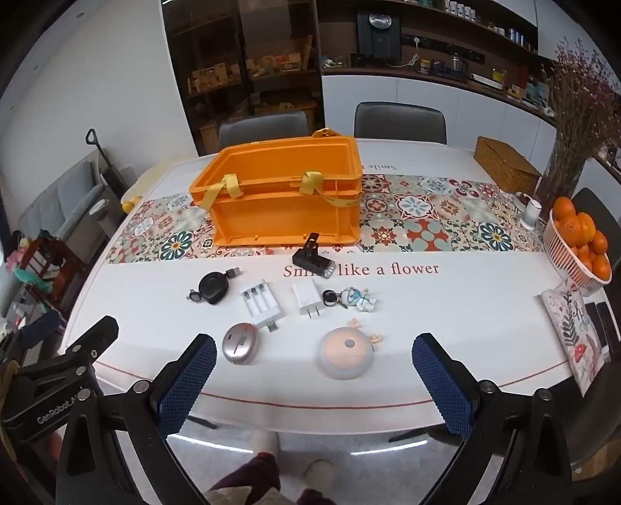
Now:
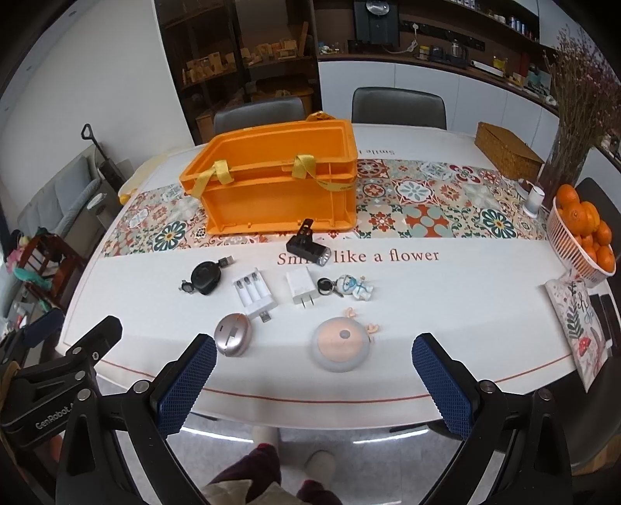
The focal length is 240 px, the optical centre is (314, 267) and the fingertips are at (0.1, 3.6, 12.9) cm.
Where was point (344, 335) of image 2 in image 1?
[349, 344]
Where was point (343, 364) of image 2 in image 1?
[347, 371]
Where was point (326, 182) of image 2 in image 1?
[332, 198]
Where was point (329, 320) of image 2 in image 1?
[334, 330]
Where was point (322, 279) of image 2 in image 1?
[327, 290]
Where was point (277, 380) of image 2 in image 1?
[283, 386]
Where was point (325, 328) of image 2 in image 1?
[331, 337]
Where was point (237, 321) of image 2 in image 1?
[245, 330]
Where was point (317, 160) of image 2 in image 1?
[324, 177]
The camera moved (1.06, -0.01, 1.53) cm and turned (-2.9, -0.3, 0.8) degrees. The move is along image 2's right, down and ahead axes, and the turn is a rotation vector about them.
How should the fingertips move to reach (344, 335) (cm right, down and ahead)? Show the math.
In image 1: (349, 344)
Lens distortion: small
Without the rotation = (349, 344) rotated by (2.9, 0.3, -0.8) degrees = (351, 330)
Shift in x = 351 - 344 = 7 px, too small to triangulate
Depth by eye ~ 27.6 cm
Right of the camera ~ 3.6 cm
Down from the camera ~ 8.0 cm
From the fingertips = (right, down, depth) - fingertips = (3.6, 8.0, 27.6) - (0.1, 3.6, 12.9) = (3.5, 4.4, 14.7) cm
Between the fingers? no
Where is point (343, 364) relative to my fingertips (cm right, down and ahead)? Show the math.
In image 1: (347, 371)
Lens distortion: small
Without the rotation = (347, 371) rotated by (2.9, 0.3, -0.8) degrees = (349, 356)
Shift in y = 356 - 364 = -8 px, too small to triangulate
Depth by eye ~ 26.3 cm
Right of the camera ~ 3.4 cm
Down from the camera ~ 11.3 cm
From the fingertips = (right, down, depth) - fingertips = (3.4, 11.3, 26.3) - (0.1, 3.6, 12.9) = (3.3, 7.7, 13.4) cm
Between the fingers? no
